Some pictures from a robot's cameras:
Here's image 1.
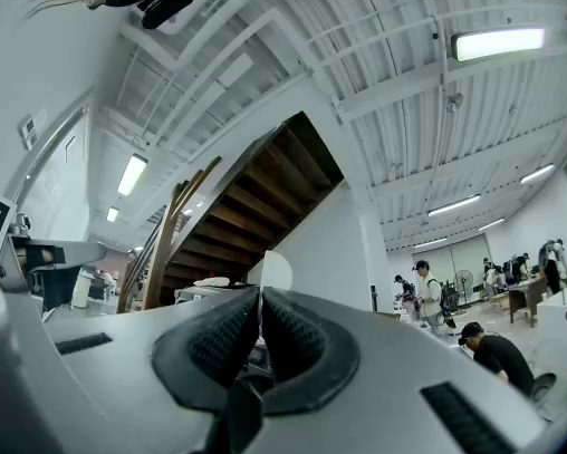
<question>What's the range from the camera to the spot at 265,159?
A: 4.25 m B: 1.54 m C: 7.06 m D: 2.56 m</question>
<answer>B</answer>
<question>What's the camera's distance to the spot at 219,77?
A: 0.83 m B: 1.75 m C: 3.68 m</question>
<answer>A</answer>
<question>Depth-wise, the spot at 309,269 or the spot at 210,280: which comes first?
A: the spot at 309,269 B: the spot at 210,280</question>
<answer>B</answer>
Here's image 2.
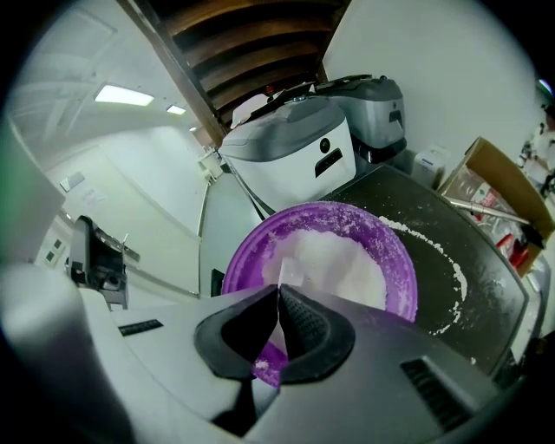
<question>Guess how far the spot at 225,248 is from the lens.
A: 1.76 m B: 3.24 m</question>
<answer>A</answer>
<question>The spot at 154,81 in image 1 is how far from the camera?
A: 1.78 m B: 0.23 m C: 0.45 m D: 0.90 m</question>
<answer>D</answer>
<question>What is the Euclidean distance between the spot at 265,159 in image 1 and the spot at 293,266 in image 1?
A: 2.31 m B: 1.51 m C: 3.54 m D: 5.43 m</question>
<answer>B</answer>
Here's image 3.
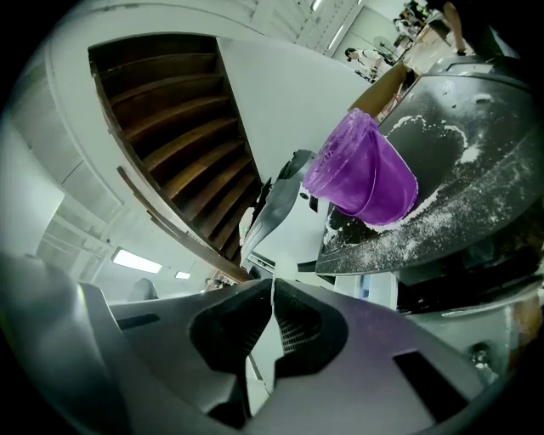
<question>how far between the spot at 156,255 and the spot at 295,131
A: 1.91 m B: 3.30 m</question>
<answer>B</answer>
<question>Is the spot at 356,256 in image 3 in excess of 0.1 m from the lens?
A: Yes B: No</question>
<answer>A</answer>
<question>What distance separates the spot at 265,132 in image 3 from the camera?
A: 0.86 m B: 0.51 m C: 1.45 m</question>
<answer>C</answer>
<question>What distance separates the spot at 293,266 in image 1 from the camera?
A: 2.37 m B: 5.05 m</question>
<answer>A</answer>
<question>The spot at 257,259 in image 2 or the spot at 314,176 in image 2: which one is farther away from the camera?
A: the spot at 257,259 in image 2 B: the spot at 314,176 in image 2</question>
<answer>B</answer>
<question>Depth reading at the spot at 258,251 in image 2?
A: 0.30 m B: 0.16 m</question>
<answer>B</answer>
